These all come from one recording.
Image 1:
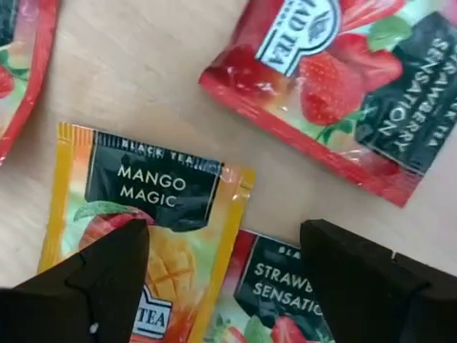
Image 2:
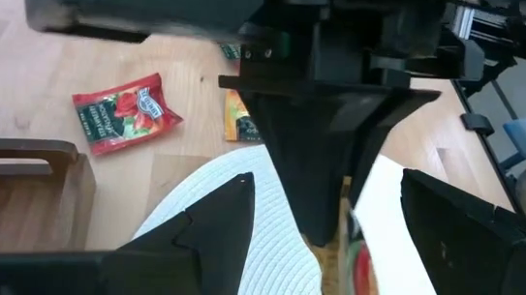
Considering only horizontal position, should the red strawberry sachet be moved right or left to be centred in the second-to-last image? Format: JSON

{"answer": "left"}

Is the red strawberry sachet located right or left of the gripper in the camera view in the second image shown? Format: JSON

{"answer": "left"}

